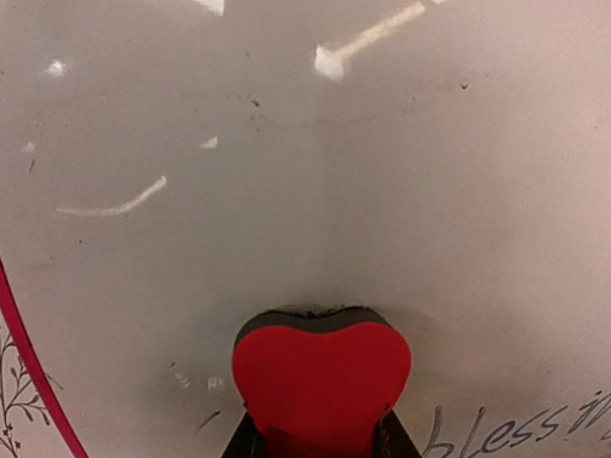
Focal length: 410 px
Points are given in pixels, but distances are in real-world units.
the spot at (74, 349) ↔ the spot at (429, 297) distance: 3.9 inches
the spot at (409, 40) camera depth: 2.8 inches
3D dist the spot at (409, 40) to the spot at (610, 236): 3.3 inches
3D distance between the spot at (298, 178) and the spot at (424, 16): 1.6 inches
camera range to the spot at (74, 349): 4.0 inches
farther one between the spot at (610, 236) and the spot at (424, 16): the spot at (610, 236)
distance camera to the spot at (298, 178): 3.3 inches
